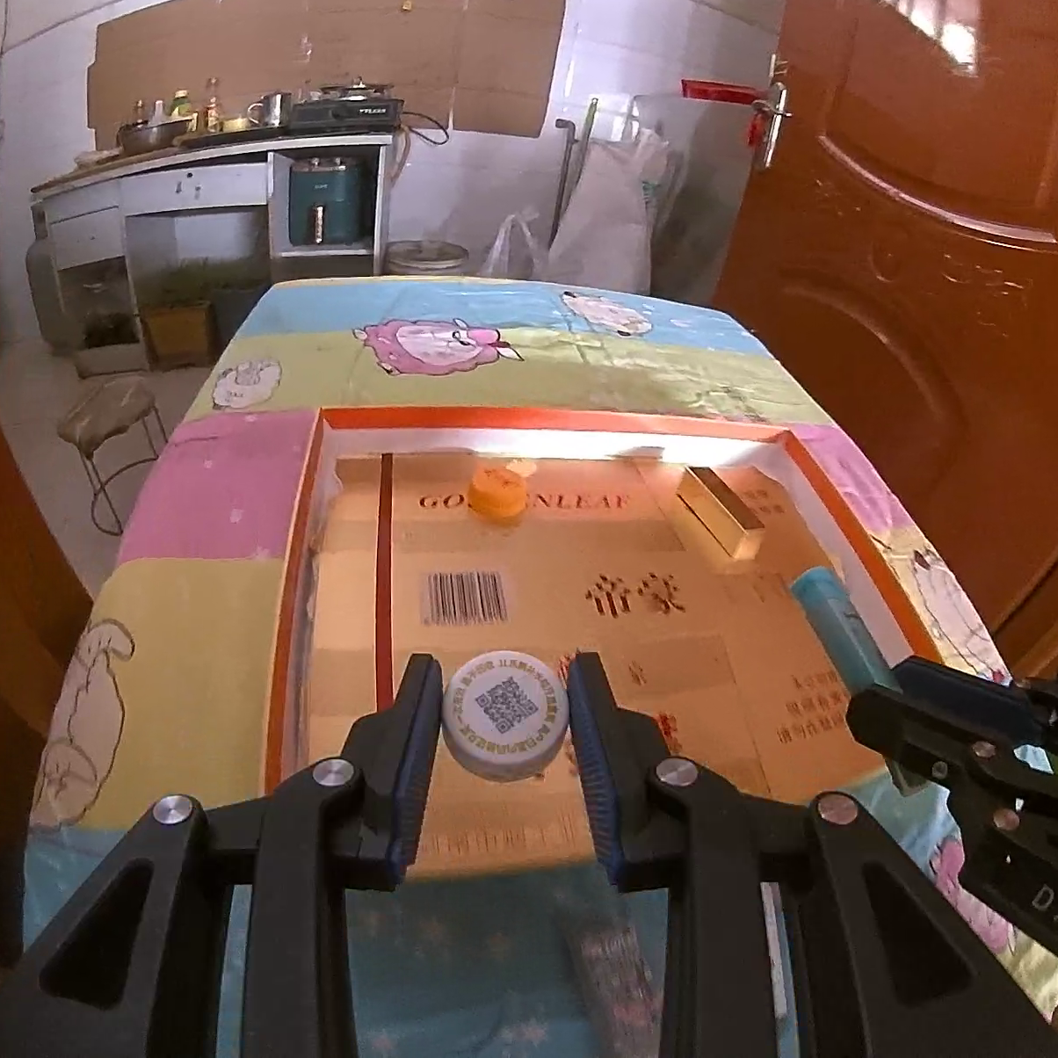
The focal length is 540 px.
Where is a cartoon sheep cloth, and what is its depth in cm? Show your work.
Pixel: (407, 345)
Edges: (369, 347), (510, 345)
Apparent span = √((510 - 369)² + (347 - 345)²) = 141 px
Physical span ≈ 11.4 cm
Depth = focal length × physical span / apparent span = 540 × 11.4 / 141 = 43.7 cm
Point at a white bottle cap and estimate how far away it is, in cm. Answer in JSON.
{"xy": [504, 706], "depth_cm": 11.4}
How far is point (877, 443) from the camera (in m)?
0.63
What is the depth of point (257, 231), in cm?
147.8
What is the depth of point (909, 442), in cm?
56.7
